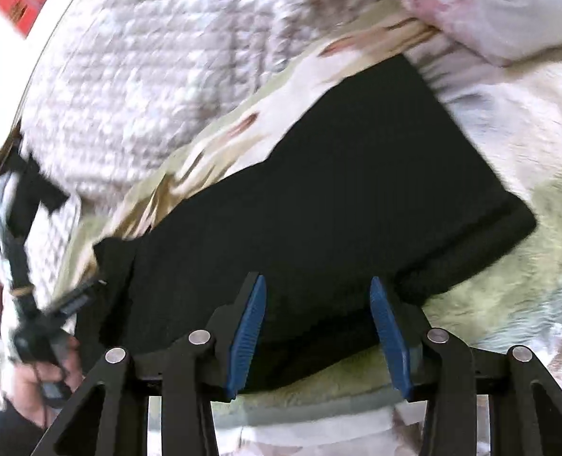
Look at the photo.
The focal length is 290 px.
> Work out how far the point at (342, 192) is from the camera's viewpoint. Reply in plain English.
17 centimeters or so.
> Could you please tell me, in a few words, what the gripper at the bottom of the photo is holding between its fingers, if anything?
Nothing, its fingers are apart
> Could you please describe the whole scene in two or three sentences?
A piece of black fabric, folded over in layers, lies on a pale, flower-patterned cloth with bumpy, textured bedding behind it. Two dark gripper fingers with bluish tips reach in from the bottom edge. At the left edge, a person's hand is visible next to another dark device.
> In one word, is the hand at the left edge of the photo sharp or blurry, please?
Blurry
